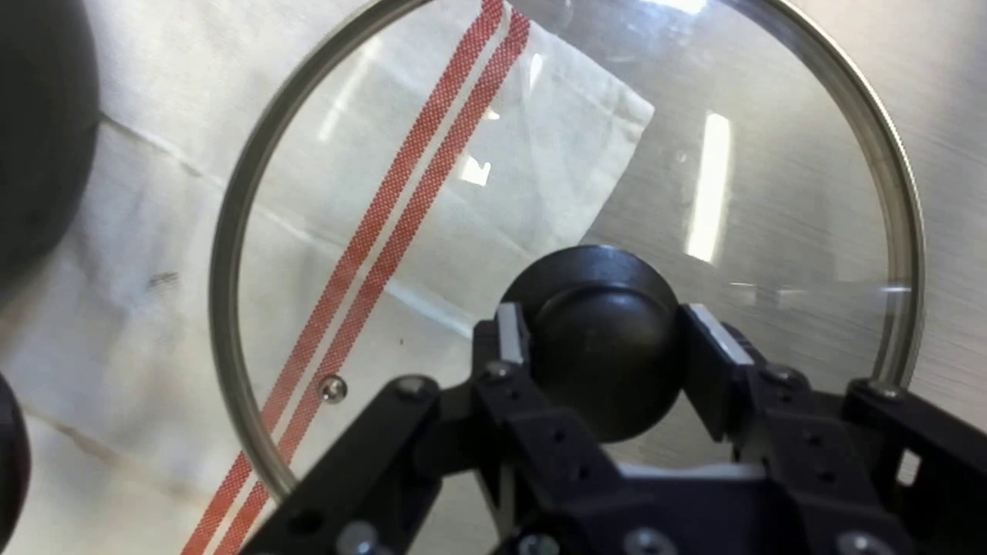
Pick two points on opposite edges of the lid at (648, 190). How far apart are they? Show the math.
Physical size ~ 24.0 cm
Edges: (212, 270), (900, 145)
Size in the image = sqrt((900 - 212)**2 + (270 - 145)**2) = 699 px
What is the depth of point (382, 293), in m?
0.27
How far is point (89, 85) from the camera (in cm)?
22.2
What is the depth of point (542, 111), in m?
0.25
